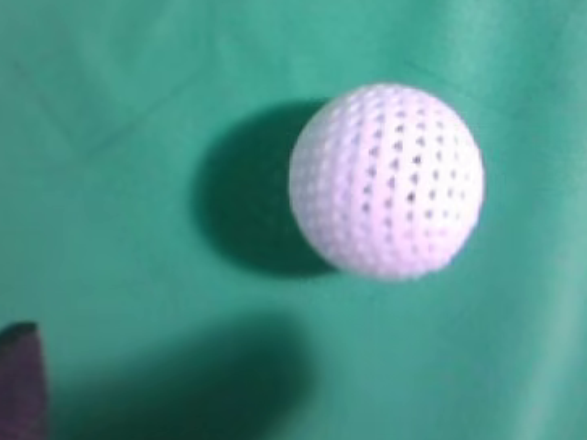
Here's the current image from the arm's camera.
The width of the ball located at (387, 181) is 3.8cm.
